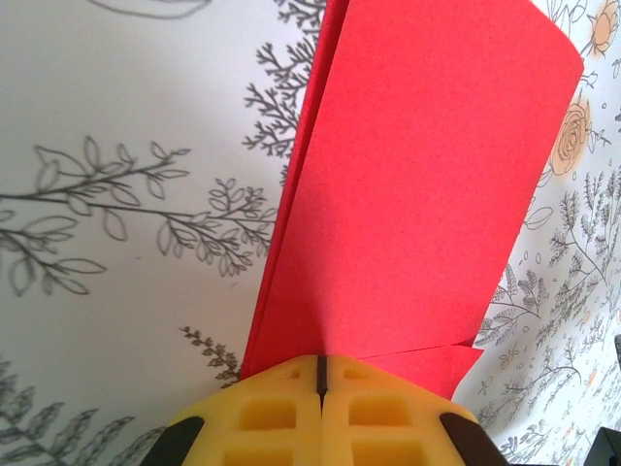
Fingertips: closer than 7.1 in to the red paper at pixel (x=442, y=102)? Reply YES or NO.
YES.
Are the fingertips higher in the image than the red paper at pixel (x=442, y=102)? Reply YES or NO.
NO.
